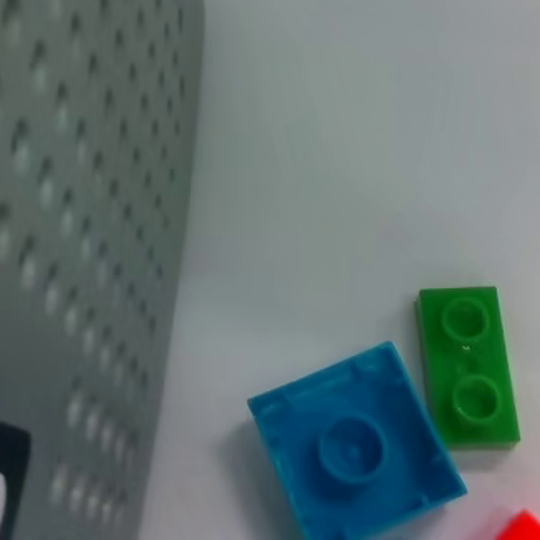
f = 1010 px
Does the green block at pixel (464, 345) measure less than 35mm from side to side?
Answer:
Yes
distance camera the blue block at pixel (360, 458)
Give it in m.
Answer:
Approximately 0.197m
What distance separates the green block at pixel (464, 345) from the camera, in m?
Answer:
Approximately 0.202m
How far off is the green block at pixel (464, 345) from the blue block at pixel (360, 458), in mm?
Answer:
Approximately 31mm
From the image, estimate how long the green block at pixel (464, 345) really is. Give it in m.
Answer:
Approximately 0.031m
